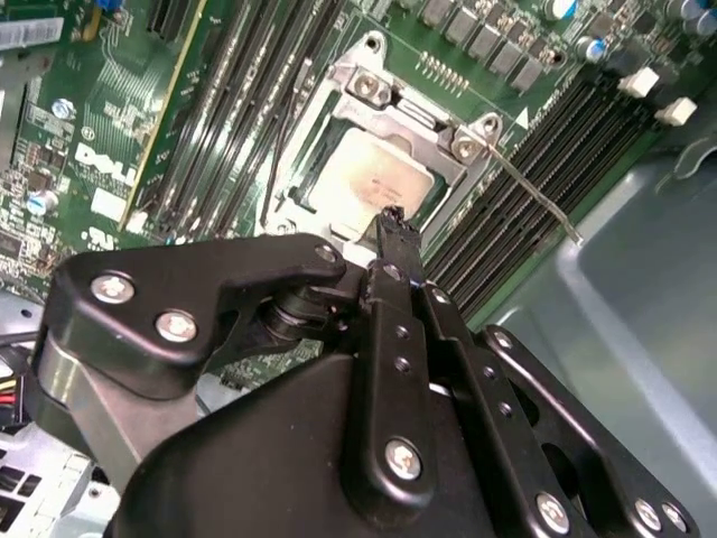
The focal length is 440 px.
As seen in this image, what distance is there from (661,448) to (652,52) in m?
0.14

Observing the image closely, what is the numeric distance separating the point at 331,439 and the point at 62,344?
4.5cm

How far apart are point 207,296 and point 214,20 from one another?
11.2cm

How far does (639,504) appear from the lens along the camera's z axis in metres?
0.08

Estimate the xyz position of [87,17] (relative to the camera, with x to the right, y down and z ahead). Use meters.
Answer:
(-0.090, -0.083, 0.146)

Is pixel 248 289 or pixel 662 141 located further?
pixel 662 141

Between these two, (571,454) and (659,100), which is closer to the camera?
(571,454)

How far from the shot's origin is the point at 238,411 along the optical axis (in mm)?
67

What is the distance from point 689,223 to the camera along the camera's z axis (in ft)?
0.52

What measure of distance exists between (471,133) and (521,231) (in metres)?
0.05

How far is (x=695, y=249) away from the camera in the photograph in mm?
151

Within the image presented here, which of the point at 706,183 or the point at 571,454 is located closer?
the point at 571,454

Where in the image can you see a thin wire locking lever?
(539, 197)

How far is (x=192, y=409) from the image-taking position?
0.07m

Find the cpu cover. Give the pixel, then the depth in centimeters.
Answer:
[385,96], 17.0 centimeters

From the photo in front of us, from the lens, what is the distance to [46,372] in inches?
2.86

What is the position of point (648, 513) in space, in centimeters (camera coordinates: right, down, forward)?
(5.2, 4.5, 7.9)

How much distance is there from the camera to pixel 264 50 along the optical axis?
0.530 feet

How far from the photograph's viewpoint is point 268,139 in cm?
17.9
